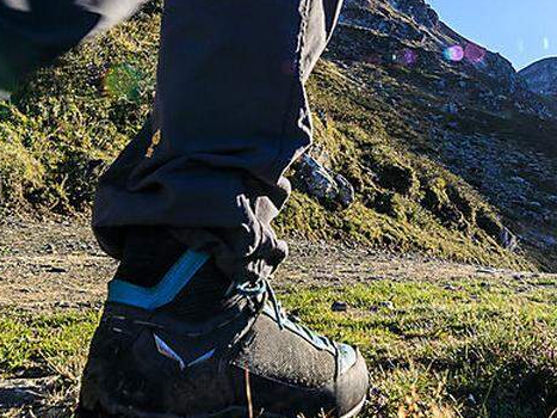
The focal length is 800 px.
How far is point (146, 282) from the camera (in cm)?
82.0
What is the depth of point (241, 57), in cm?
80.5
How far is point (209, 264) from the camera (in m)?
0.822
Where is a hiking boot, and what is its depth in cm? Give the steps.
Position in the image: (203, 361)
Endpoints: (88, 358), (364, 363)
Size in pixels = √((364 - 88)² + (363 - 358)²) = 276 px
Actual size ≈ 28.1 cm
Depth = focal length · actual size / size in pixels = 800 · 28.1 / 276 = 81.4 cm
